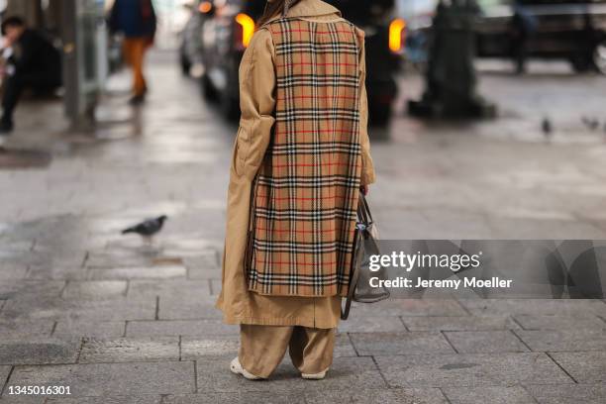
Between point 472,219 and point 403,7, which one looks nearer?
point 472,219

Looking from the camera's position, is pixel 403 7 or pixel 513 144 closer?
pixel 513 144

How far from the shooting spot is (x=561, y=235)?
39.0 feet

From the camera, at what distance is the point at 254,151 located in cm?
681

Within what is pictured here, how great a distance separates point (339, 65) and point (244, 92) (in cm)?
39

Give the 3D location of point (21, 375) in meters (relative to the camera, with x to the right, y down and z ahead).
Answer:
(-1.17, 0.72, 7.21)

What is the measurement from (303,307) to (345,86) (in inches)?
35.9

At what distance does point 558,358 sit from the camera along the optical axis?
7.78m

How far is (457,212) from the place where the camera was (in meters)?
13.1

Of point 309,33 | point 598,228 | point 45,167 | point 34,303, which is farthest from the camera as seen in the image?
point 45,167

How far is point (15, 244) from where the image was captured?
437 inches

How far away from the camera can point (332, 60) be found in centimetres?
686

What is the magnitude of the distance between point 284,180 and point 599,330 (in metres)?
2.41

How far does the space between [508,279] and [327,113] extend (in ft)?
10.7

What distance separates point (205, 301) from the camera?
9200 millimetres

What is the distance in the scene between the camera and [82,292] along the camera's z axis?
9.38 m

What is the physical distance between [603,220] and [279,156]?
20.6 ft

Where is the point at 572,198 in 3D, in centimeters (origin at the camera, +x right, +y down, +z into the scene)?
(218, -3, 1406)

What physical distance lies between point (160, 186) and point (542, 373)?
24.4ft

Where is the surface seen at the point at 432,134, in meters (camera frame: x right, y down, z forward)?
(1.52, -0.80, 20.45)

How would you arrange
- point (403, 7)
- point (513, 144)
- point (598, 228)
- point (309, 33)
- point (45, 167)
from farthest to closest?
point (403, 7), point (513, 144), point (45, 167), point (598, 228), point (309, 33)

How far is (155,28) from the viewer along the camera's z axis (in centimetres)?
2578

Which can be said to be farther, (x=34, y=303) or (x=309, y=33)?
(x=34, y=303)
